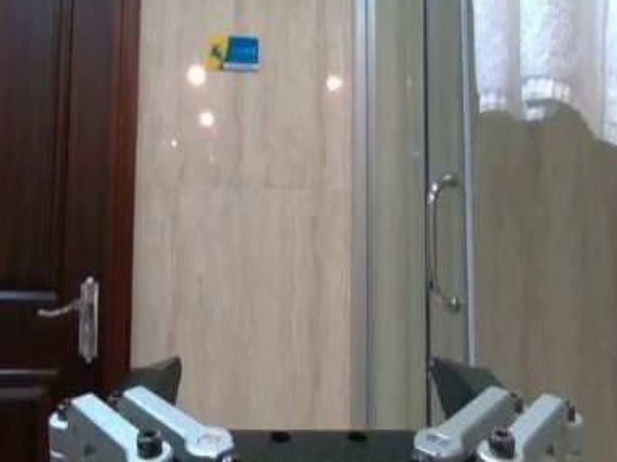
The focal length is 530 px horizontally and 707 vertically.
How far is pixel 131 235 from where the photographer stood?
1.115 m

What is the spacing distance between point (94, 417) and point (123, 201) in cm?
103.3

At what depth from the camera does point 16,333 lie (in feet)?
3.881

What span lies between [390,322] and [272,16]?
0.587 m

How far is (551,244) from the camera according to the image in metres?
1.294

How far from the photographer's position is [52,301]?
119.6 cm

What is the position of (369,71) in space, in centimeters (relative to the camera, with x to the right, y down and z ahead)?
(13.8, -27.8, 121.6)

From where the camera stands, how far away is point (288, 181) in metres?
1.200

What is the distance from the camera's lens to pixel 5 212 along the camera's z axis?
1189 mm

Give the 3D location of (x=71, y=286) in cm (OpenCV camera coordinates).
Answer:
(-55.6, 9.7, 120.2)

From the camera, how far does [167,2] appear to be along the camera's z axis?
1167mm

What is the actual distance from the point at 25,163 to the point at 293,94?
25.45 inches

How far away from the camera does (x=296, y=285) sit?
119.4cm

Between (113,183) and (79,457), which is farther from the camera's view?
(113,183)

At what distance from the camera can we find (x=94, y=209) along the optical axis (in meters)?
1.213

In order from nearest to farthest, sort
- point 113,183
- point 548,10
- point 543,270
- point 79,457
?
point 79,457
point 548,10
point 113,183
point 543,270

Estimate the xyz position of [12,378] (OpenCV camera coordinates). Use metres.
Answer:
(-0.684, 0.255, 1.177)

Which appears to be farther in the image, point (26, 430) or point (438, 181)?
point (26, 430)

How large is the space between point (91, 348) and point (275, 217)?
0.482 metres

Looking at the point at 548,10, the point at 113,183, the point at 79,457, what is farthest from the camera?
the point at 113,183

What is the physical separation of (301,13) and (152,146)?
1.368 ft

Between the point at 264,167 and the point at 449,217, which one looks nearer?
the point at 449,217

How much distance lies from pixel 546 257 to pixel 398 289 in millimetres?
409
